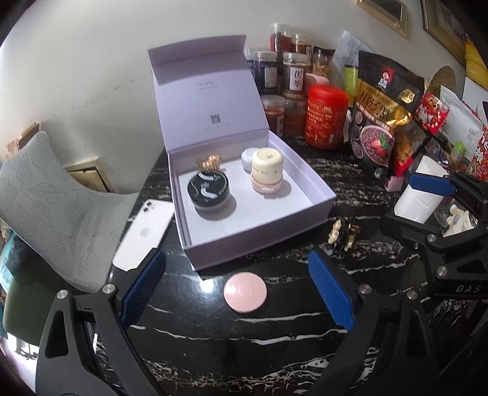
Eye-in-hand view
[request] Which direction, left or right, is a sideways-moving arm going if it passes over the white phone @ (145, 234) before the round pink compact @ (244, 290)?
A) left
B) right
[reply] B) right
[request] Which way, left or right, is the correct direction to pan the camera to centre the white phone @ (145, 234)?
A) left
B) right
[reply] A) left
